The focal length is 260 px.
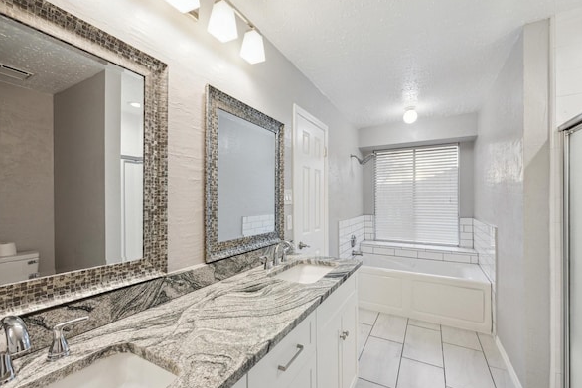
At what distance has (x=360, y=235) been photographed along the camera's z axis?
3.99 meters

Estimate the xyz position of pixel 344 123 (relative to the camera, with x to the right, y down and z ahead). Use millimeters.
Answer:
(707, -934, 3462)

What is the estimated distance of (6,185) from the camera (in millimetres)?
695

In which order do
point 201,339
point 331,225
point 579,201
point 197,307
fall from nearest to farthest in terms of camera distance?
point 201,339
point 197,307
point 579,201
point 331,225

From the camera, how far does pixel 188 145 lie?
1223 mm

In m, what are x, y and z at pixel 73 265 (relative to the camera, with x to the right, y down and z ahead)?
(-0.69, 0.23, 0.82)

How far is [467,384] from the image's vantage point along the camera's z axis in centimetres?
184

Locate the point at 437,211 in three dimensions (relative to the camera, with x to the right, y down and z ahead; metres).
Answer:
(2.20, 0.27, 3.90)

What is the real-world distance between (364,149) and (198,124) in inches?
132

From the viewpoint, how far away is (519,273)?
1728 mm

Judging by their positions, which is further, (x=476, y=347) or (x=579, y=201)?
(x=476, y=347)

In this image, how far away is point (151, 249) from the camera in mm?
1039

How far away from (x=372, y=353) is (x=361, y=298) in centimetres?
91

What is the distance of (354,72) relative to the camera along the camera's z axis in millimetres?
2306

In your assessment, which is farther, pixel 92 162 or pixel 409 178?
pixel 409 178

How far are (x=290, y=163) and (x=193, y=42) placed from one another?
3.49 ft

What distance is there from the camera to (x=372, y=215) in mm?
4295

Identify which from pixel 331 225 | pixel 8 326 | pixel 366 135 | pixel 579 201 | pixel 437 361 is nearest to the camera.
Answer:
pixel 8 326

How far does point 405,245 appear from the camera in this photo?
12.7ft

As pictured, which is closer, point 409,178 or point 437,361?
point 437,361

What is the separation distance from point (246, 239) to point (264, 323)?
2.45 feet

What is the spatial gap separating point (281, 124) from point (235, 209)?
30.9 inches

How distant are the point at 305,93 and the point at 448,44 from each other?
1.13 meters
